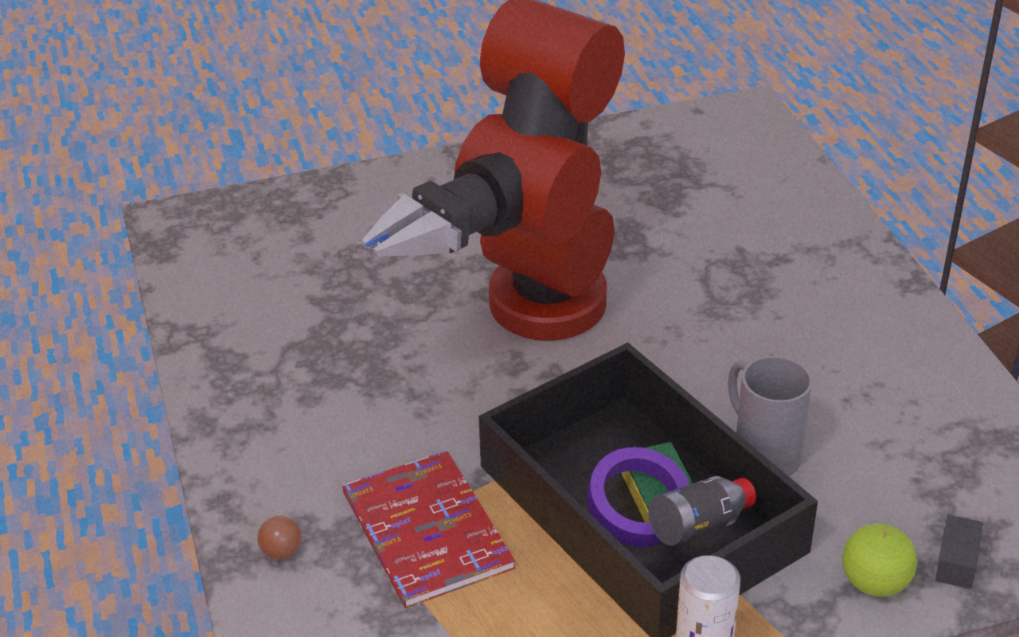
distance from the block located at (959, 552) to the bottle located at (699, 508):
1 ft
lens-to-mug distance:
5 ft
